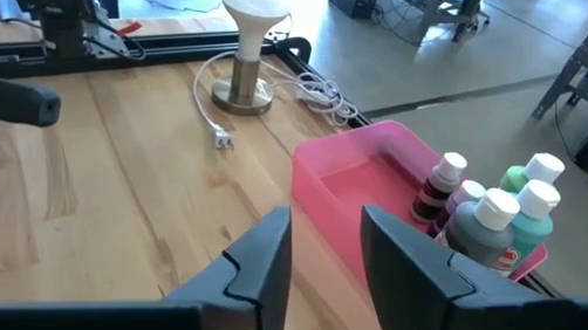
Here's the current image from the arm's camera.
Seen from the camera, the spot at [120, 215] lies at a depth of 409 millimeters.
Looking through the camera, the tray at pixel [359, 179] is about 532 millimeters away.
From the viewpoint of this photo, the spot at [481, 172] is 2094 millimeters away.
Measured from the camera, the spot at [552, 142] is 2498 millimeters away.
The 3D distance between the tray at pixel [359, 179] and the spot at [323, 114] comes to 153 millimeters.
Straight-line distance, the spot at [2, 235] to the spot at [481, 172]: 2175 millimeters.
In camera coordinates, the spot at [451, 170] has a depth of 437 millimeters.
